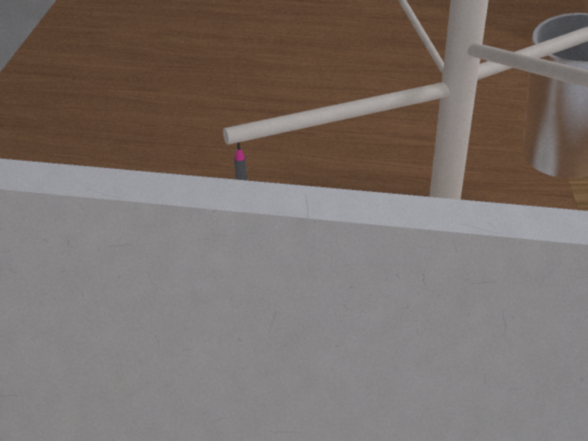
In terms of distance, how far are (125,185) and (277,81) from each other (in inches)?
24.38

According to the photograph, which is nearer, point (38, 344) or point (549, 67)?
point (38, 344)

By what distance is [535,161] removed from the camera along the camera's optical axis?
702 millimetres

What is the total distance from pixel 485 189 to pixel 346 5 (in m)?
0.387

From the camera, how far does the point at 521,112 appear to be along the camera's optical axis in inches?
35.66

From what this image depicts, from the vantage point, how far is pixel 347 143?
2.861 feet

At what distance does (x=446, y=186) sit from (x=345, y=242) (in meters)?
0.325

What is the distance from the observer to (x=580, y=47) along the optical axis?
27.08 inches

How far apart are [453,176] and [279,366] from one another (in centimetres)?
29.1

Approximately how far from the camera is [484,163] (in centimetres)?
84.3

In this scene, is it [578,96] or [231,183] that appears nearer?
[231,183]

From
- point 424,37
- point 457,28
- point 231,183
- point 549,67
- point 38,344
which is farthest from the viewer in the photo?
point 424,37

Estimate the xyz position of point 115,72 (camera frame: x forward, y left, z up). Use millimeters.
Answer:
(984, 205, 170)

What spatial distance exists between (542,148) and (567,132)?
0.028 m

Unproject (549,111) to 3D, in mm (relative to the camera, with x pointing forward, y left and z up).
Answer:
(660, -197, 84)

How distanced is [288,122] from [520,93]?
45.5 centimetres

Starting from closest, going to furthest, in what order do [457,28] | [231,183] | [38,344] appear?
[231,183]
[38,344]
[457,28]

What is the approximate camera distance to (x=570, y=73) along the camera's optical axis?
48.5cm

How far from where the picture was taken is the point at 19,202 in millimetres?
364

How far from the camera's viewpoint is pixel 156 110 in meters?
0.924

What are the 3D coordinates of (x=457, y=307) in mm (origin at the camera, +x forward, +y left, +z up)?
(362, -69, -37)

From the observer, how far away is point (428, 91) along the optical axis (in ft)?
1.955
